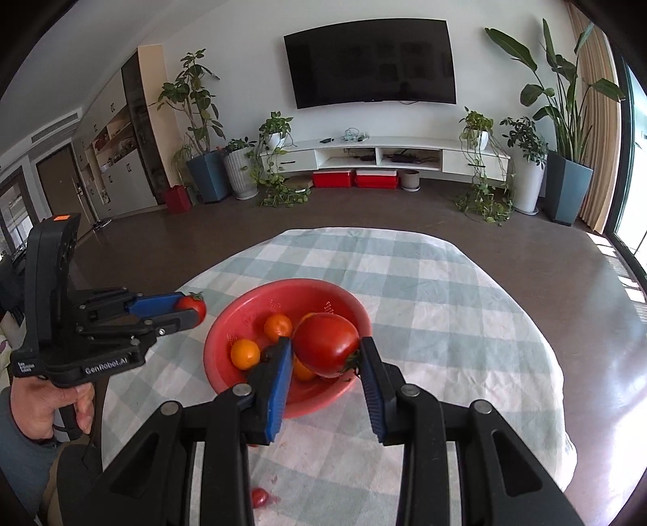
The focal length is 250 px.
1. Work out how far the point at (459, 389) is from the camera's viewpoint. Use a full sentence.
The image puts the point at (459, 389) at a depth of 23.9 centimetres.
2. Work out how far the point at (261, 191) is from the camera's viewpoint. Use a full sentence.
The image puts the point at (261, 191) at a depth of 233.4 centimetres.
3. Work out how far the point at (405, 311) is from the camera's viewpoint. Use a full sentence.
The image puts the point at (405, 311) at a depth of 34.6 centimetres.
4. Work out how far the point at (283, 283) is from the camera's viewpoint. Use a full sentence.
The image puts the point at (283, 283) at a depth of 34.4 centimetres.
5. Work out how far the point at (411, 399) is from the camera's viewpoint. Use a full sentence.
The image puts the point at (411, 399) at a depth of 7.4 centimetres.
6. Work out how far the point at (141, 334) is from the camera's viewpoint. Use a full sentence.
The image puts the point at (141, 334) at a depth of 14.3 centimetres.
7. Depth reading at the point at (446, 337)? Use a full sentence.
The distance from the camera to the point at (446, 337) is 29.8 centimetres.
